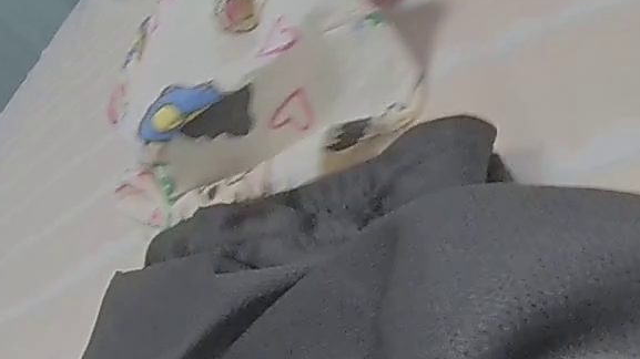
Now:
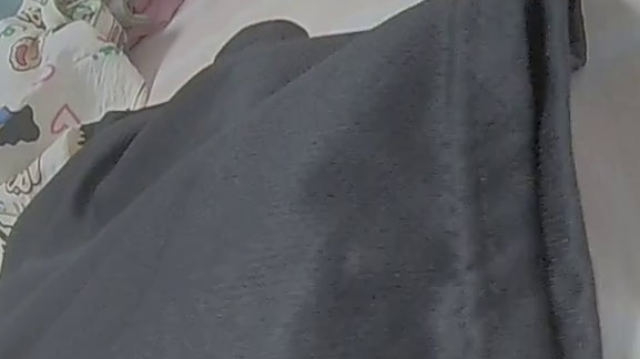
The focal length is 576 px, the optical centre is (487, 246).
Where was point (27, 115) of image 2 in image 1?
[243, 99]
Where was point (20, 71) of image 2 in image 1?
[229, 35]
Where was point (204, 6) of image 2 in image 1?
out of view
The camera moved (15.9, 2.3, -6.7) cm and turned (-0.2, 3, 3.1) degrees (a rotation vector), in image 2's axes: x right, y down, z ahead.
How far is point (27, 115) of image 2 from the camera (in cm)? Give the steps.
Same point in image 1: (243, 99)
Lens distortion: too large to triangulate
Depth ≈ 28.1 cm
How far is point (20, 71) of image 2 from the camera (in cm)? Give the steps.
Same point in image 1: (229, 35)
Lens distortion: too large to triangulate
Depth ≈ 28.2 cm
